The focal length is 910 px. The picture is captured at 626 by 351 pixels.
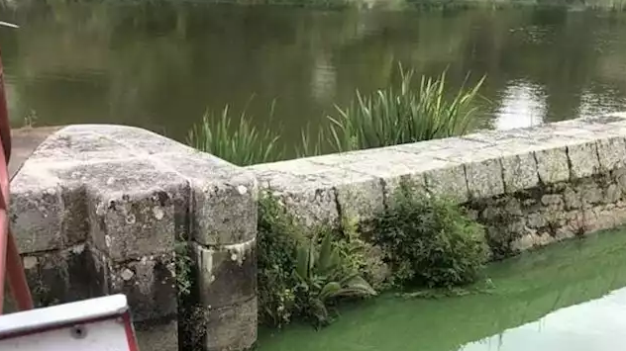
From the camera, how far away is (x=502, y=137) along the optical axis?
5.60 metres

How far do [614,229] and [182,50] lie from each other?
9874 millimetres

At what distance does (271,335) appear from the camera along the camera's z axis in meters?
4.10

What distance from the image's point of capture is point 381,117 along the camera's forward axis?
6.04 m

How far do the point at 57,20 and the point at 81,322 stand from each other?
18365 millimetres

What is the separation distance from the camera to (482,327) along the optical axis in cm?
438

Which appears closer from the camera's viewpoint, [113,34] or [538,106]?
[538,106]

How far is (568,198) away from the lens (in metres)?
5.53

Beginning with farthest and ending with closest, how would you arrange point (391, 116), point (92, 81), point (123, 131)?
1. point (92, 81)
2. point (391, 116)
3. point (123, 131)

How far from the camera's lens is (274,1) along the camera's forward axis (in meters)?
26.7

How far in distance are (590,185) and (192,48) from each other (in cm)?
1010

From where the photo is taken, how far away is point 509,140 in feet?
18.1

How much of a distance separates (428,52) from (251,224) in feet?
40.6

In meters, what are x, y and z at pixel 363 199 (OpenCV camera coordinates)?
(0.25, 0.12, 4.46)

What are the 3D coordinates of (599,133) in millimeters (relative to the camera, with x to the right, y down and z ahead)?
(1868, -273, 5798)

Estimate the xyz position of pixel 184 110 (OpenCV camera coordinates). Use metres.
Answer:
(-1.34, -0.69, 9.79)

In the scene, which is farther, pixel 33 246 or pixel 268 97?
pixel 268 97

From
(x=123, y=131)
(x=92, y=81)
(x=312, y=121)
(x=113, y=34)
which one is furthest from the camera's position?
(x=113, y=34)

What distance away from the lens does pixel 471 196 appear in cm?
496

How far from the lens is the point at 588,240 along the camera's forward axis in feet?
18.4

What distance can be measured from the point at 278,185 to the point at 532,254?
5.94ft

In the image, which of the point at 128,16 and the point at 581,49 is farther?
the point at 128,16

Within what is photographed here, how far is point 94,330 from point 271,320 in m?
3.03
